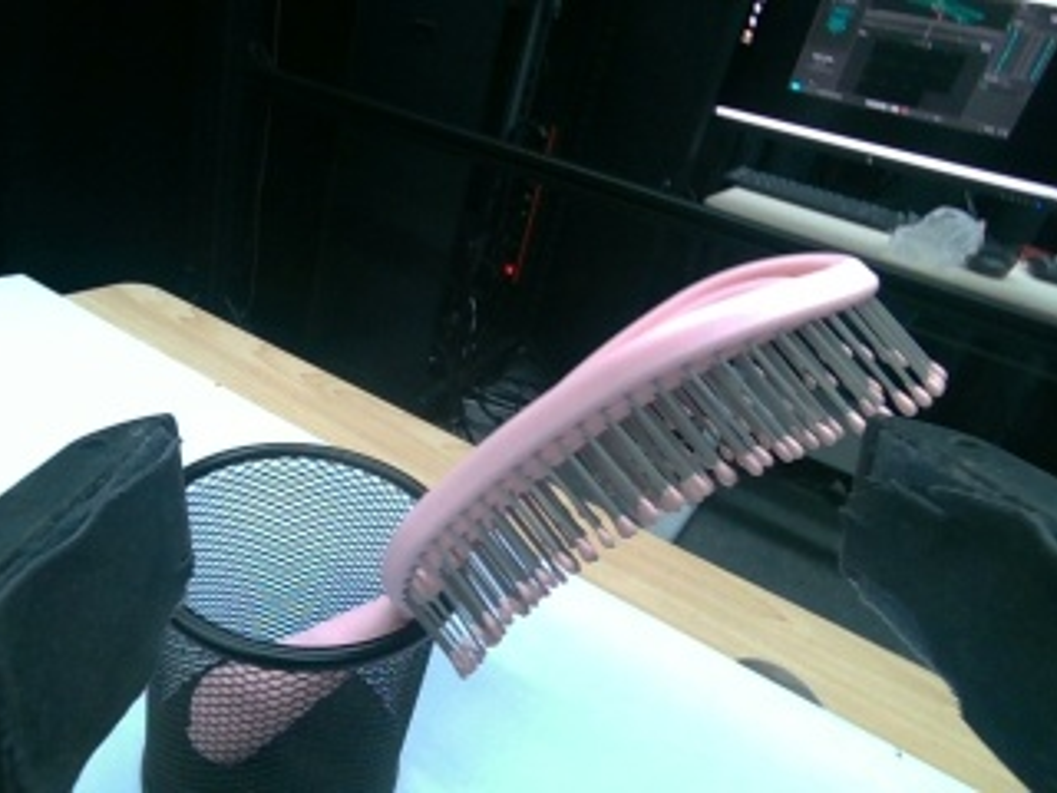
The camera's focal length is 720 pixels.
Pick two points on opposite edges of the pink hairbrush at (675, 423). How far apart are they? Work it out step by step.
Physical span: about 10.7 cm
Opposite edges: (380, 596), (880, 305)
Span in the image = sqrt((880 - 380)^2 + (596 - 305)^2) = 579 px
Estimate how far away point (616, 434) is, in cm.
11.9
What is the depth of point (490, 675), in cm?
29.1
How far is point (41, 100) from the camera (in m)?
1.118
